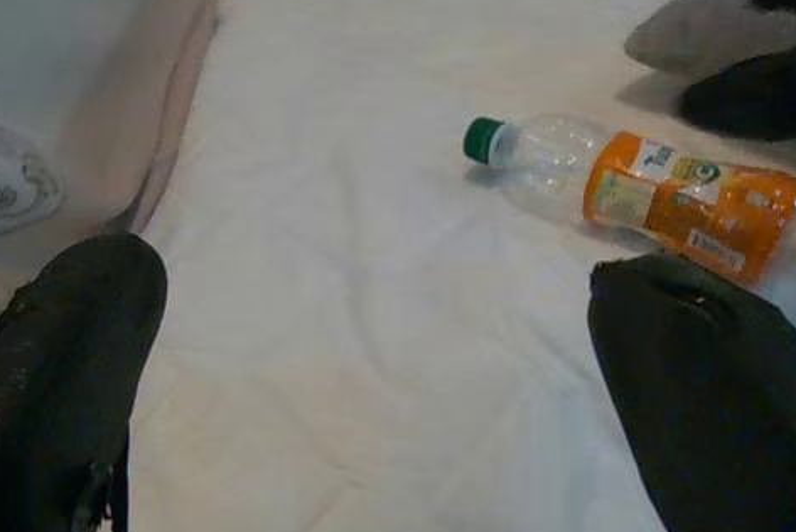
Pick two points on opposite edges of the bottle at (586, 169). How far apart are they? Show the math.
Actual span ≈ 17.9 cm
Edge pixels: (469, 130), (786, 235)
Apparent span = √((786 − 469)² + (235 − 130)²) = 334 px
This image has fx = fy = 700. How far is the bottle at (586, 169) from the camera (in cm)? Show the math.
Depth = focal length × actual span / apparent span = 700 × 17.9 / 334 = 37.5 cm
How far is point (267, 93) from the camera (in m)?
0.606
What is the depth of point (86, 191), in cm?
48.5
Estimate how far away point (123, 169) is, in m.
0.536
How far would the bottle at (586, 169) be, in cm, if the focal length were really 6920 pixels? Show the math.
Depth = focal length × actual span / apparent span = 6920 × 17.9 / 334 = 370.9 cm
